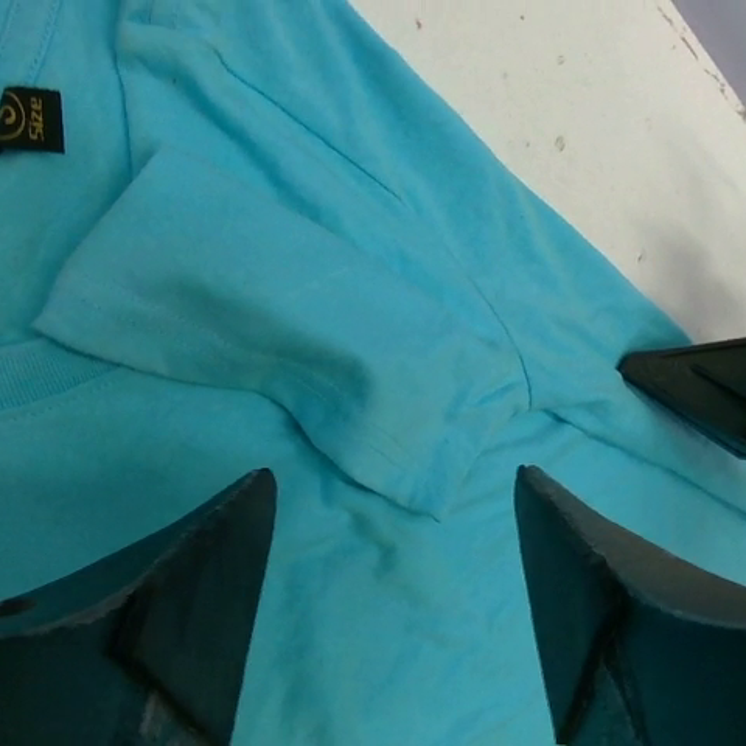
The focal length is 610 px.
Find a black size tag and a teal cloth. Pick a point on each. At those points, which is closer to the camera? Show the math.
Black size tag: pixel (31, 117), depth ≈ 16.4 cm
Teal cloth: pixel (272, 264), depth ≈ 19.8 cm
Compare the depths: 16.4 < 19.8
Closer: black size tag
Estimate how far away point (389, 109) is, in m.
0.24
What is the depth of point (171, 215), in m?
0.18
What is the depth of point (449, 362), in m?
0.24
